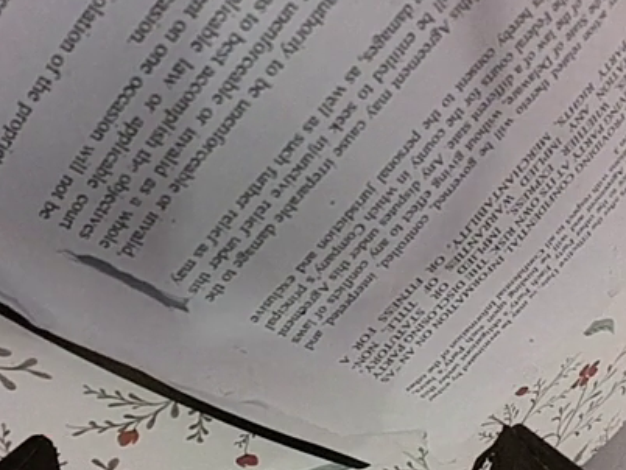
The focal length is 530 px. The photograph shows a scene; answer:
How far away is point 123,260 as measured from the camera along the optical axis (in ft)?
0.324

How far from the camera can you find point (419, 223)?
0.120m

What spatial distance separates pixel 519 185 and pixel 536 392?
0.137 metres

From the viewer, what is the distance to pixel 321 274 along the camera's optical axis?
11.8cm

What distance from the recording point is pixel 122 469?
0.147m

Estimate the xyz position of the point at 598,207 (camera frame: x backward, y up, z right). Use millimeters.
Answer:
(-142, 7, 85)

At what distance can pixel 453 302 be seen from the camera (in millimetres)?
141

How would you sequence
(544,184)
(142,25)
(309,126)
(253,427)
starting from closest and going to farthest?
(142,25) → (309,126) → (544,184) → (253,427)

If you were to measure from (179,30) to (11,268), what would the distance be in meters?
0.058

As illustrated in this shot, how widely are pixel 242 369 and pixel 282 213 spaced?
0.044 meters

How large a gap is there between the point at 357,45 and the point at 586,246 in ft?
0.344

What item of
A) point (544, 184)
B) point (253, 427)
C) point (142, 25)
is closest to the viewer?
point (142, 25)

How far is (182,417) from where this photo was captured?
14.2 centimetres

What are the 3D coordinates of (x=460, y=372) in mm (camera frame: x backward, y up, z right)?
(-162, -44, 47)

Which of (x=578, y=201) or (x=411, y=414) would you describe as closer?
(x=578, y=201)

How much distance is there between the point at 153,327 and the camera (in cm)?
11.0

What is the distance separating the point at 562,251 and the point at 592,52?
0.061 meters

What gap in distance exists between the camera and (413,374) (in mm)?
153

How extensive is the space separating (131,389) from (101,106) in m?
0.080

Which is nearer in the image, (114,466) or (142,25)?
(142,25)

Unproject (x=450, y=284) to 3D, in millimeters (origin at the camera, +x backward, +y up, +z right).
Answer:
(-136, -13, 36)

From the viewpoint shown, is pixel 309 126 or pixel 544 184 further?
pixel 544 184

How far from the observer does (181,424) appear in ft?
0.472
